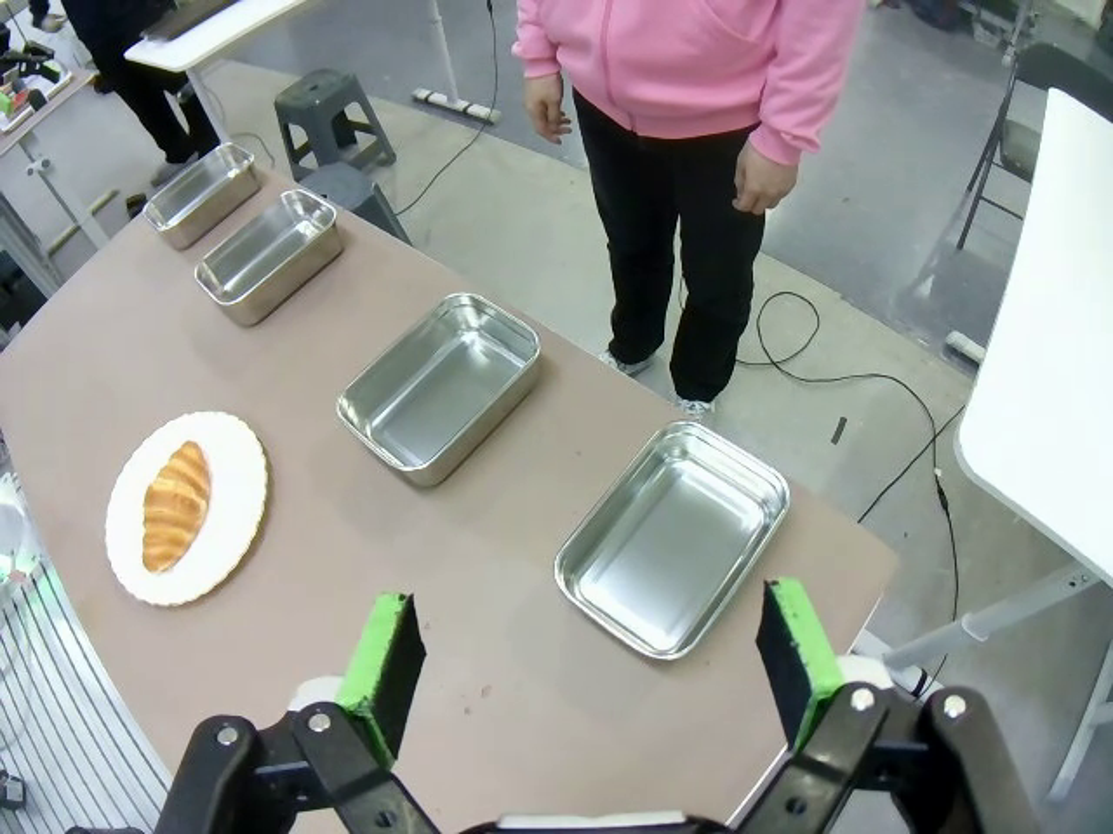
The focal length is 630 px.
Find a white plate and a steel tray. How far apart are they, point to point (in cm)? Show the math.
White plate: pixel (230, 443), depth ≈ 61.8 cm
Steel tray: pixel (666, 548), depth ≈ 54.0 cm
Difference in the image plane ≈ 45.8 cm
Depth difference = 61.8 − 54.0 = 7.8 cm
Total distance = √(difference in the image plane² + depth difference²) = √(45.8² + 7.8²) = 46.5 cm
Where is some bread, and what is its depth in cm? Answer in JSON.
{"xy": [176, 503], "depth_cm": 55.4}
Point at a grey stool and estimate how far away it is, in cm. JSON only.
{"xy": [315, 103], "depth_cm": 203.7}
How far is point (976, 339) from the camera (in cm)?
166.5
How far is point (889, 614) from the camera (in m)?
1.316
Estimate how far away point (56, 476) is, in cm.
63.6
